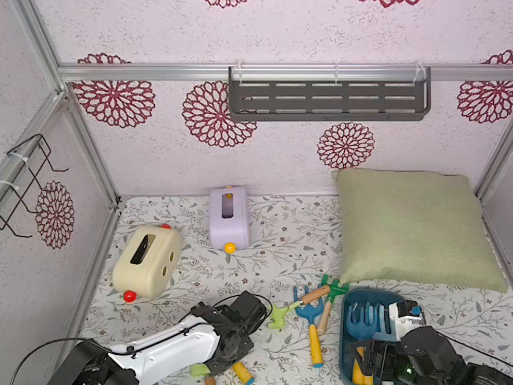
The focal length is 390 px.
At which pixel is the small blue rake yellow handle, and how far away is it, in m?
(312, 311), 0.982 m
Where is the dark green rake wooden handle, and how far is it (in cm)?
(336, 289), 101.8 cm
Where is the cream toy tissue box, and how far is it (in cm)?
(147, 259), 96.5 cm
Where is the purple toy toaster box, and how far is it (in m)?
(229, 224), 1.050 m
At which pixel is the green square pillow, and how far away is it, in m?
(406, 227), 0.996 m
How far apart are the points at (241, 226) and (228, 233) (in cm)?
4.0
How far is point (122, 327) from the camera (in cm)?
95.6
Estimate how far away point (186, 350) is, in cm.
56.0
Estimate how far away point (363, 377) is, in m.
0.850
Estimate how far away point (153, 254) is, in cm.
97.1
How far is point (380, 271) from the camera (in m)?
0.960
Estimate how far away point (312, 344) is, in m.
0.918
